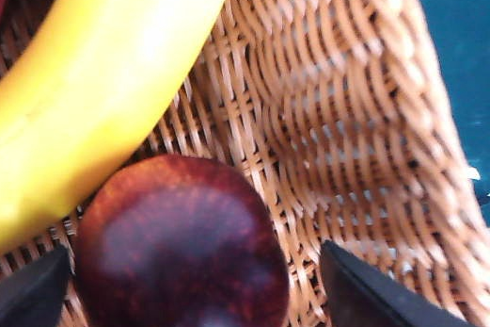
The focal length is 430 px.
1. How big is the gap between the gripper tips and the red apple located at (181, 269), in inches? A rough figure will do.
1 inch.
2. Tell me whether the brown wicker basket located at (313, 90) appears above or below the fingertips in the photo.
Above.
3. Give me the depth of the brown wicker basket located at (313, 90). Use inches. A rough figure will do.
5 inches.
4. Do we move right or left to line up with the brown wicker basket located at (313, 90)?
Right.
